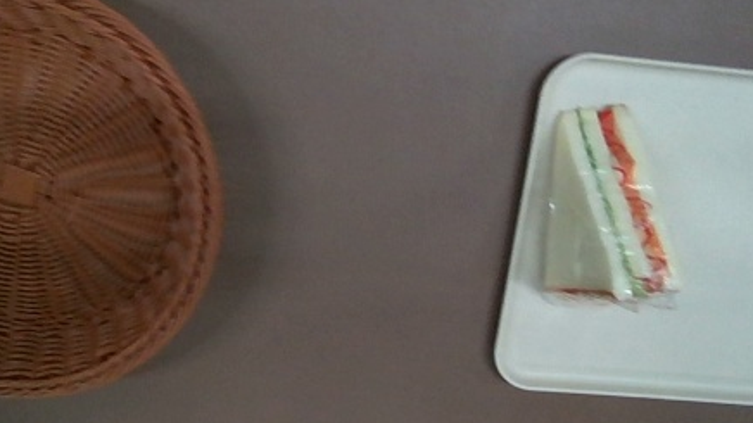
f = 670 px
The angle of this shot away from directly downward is 16 degrees.
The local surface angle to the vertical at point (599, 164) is 40 degrees.
